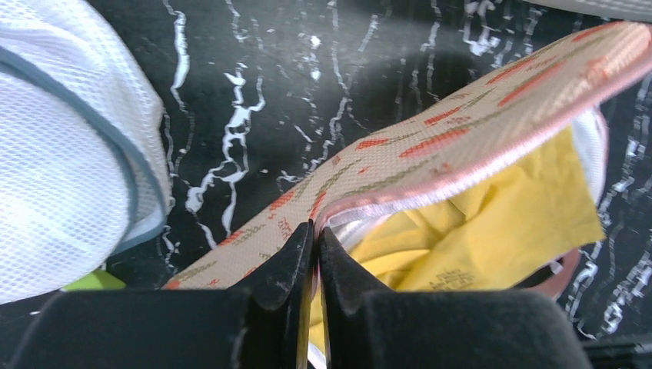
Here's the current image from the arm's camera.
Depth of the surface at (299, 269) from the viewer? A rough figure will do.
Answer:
approximately 9 cm
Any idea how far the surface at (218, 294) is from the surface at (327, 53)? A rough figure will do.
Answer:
approximately 23 cm
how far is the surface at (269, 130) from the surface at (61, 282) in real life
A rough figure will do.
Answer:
approximately 17 cm
